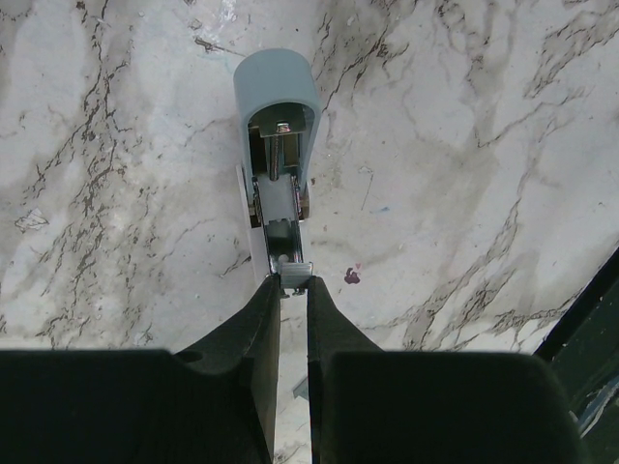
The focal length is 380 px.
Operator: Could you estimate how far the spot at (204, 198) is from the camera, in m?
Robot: 0.16 metres.
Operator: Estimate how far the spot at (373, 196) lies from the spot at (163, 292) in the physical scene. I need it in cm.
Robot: About 11 centimetres, straight-line.
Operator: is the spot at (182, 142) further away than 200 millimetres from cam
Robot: No
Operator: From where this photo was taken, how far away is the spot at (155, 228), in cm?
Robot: 16 centimetres from the camera.
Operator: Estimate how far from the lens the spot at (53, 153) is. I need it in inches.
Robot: Roughly 6 inches.
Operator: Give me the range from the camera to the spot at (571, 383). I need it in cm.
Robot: Roughly 26 centimetres from the viewpoint.
